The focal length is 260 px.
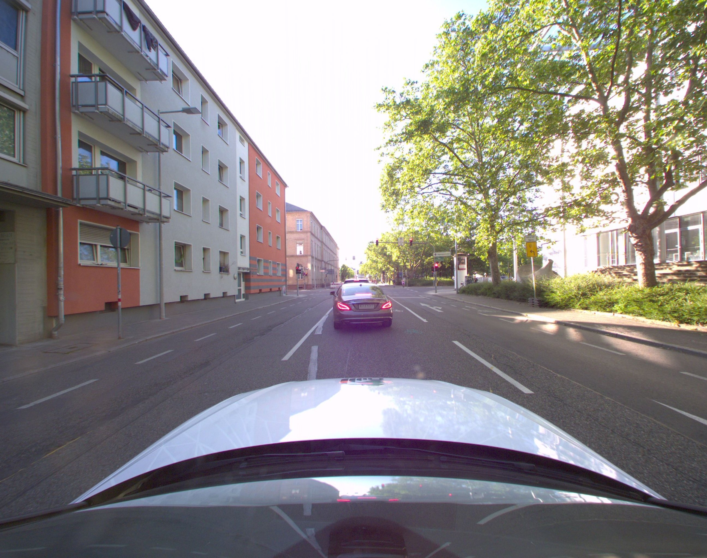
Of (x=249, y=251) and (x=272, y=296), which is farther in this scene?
(x=272, y=296)

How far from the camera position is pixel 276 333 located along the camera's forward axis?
790cm

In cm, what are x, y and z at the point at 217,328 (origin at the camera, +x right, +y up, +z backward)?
(-499, -178, -936)

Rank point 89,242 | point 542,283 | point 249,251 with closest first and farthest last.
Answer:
point 89,242 < point 542,283 < point 249,251

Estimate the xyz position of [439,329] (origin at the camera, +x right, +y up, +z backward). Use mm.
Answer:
(2413, -1538, -7889)

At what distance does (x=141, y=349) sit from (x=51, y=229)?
4.48 metres

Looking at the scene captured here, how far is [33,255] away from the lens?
701 centimetres

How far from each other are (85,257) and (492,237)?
2110 centimetres

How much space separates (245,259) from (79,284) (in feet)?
38.4

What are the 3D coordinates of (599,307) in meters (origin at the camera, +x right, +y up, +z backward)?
(8.92, -1.10, -9.79)

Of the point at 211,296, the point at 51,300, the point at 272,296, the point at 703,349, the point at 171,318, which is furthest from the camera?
the point at 272,296

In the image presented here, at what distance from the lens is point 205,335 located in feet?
26.7

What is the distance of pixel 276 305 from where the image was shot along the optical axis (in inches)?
724

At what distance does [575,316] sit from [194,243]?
16991 mm

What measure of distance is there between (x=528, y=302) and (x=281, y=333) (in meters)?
13.0

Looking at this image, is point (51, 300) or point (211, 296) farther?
point (211, 296)

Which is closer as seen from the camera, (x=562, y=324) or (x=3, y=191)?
(x=3, y=191)

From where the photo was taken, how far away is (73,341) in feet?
23.7

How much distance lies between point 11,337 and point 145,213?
183 inches

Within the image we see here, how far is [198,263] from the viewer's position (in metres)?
13.9

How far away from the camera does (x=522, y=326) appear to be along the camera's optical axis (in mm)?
8390

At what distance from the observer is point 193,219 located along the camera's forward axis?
1351 cm

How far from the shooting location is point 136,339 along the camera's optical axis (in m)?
7.56
